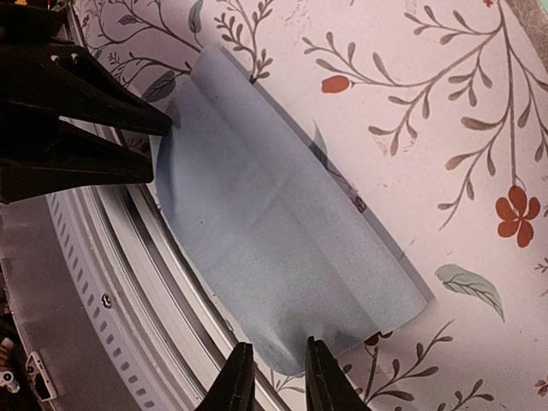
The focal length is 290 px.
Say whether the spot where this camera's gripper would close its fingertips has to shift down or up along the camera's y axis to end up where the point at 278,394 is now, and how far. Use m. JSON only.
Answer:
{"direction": "down", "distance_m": 0.034}

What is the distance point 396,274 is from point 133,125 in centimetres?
11.8

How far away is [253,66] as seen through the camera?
0.113 meters

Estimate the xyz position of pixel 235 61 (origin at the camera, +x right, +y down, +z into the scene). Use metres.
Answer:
(-0.018, -0.063, 0.117)

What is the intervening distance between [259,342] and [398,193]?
0.082 meters

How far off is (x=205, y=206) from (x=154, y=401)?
0.145 meters

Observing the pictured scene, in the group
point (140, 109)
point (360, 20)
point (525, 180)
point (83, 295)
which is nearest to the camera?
point (525, 180)

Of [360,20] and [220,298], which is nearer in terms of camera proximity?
[360,20]

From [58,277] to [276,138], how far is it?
0.246 metres

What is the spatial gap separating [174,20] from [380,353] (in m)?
0.190

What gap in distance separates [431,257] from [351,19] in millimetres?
91

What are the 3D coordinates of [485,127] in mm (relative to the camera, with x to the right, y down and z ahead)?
(67, -25, 75)

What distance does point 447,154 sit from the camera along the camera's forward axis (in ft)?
0.268

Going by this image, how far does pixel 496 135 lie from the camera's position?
0.241 ft

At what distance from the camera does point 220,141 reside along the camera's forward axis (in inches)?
4.72

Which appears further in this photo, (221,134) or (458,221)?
(221,134)

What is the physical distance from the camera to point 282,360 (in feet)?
0.361

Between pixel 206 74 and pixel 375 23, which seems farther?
pixel 206 74

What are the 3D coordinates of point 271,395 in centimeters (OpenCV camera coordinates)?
(-0.2, 8.9, 11.5)

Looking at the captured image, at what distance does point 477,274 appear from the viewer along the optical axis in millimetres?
78

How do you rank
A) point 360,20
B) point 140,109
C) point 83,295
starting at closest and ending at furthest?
point 360,20 < point 140,109 < point 83,295

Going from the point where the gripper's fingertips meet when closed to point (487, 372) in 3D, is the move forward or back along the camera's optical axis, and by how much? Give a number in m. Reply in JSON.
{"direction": "back", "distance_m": 0.020}

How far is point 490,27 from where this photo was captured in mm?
70

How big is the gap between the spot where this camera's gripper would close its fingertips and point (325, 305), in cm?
2.4

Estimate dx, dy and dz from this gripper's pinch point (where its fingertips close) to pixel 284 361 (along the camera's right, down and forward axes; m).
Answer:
(0.003, 0.013, 0.016)

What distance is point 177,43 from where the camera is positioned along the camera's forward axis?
13.4 centimetres

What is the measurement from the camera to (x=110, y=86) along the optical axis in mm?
120
